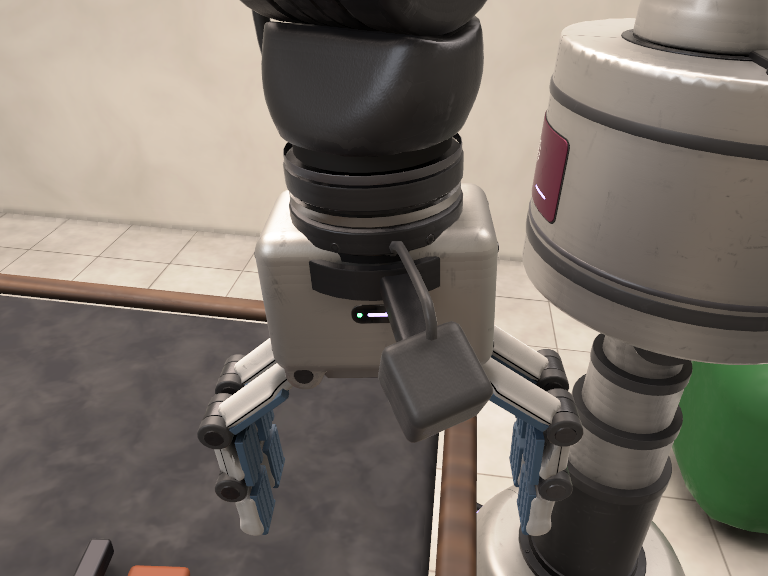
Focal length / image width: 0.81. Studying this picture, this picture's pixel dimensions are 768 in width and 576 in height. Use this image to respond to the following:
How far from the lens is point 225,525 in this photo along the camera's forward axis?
1.877 feet

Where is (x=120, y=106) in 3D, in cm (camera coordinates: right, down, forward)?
(-105.7, -72.8, 252.5)

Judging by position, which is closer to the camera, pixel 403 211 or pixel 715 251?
pixel 403 211

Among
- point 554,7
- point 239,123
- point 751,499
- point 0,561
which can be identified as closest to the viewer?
point 0,561

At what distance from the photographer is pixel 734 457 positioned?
1377mm

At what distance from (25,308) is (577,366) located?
1.66 metres

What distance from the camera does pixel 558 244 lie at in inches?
25.65

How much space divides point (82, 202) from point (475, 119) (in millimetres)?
1744

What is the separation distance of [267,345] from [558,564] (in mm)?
824

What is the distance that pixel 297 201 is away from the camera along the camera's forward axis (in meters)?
0.22

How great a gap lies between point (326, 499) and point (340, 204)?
463 mm

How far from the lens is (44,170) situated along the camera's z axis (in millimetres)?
2720

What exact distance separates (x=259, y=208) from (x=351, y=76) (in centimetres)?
256.7

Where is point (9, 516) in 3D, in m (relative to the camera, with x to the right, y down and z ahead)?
(-0.340, 0.207, 0.571)

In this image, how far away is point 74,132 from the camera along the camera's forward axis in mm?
2610

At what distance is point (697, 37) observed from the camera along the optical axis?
0.56 m

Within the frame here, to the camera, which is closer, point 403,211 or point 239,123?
point 403,211

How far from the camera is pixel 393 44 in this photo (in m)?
0.18

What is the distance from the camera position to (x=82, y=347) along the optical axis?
2.578ft

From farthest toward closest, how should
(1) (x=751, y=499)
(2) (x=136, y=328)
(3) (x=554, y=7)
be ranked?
(3) (x=554, y=7) > (1) (x=751, y=499) > (2) (x=136, y=328)

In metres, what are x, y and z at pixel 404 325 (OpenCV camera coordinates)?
(0.006, 0.011, 0.190)

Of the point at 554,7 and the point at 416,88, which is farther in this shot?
the point at 554,7

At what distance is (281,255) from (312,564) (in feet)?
1.35
